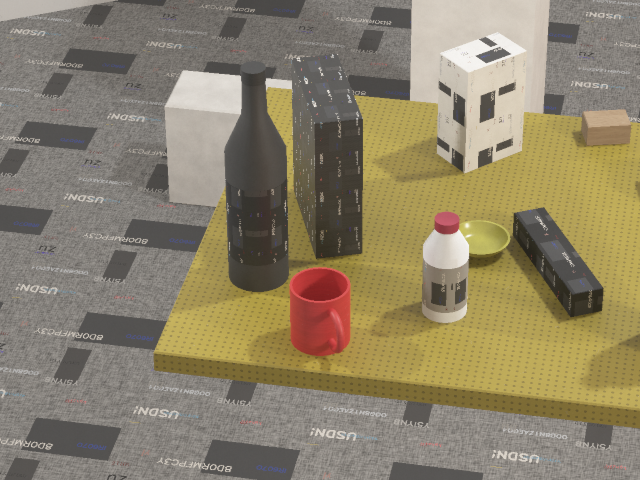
Question: Which one is less deep in the scene, the mug at (x=320, y=311) or pixel (x=218, y=33)?
Answer: The mug at (x=320, y=311)

Question: For this image, determine the depth of the bottle at (x=256, y=191). A rough figure will do.
Answer: 2.7 metres

Question: depth from camera for the box at (x=558, y=262)
A rough figure will do.
Answer: 2.8 metres

Question: Tell me how far into the scene the block at (x=606, y=127) sits, measured from the camera. A rough figure will do.
Answer: 3.1 metres

